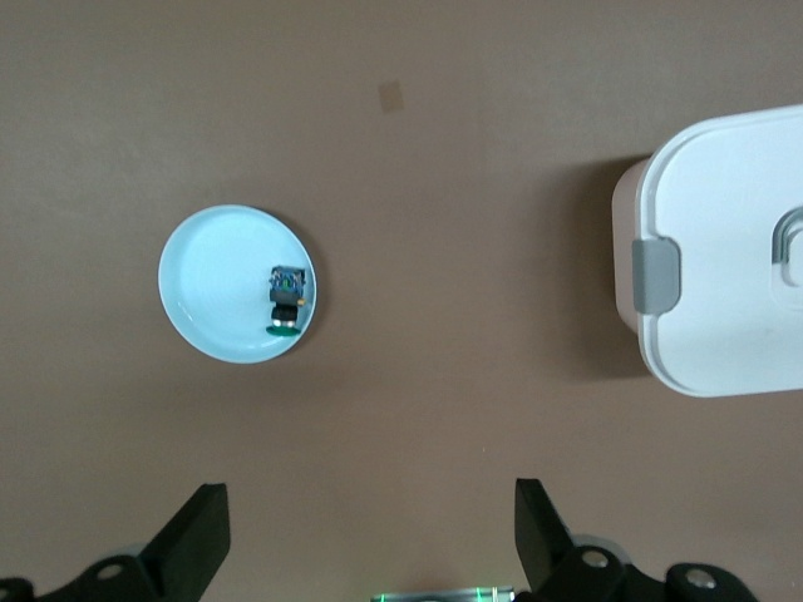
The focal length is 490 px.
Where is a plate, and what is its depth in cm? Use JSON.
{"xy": [213, 281], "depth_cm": 58.0}
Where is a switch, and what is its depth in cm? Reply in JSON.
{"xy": [285, 302], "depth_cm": 54.6}
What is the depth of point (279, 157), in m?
0.54
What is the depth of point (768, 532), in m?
0.62
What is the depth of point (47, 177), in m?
0.56
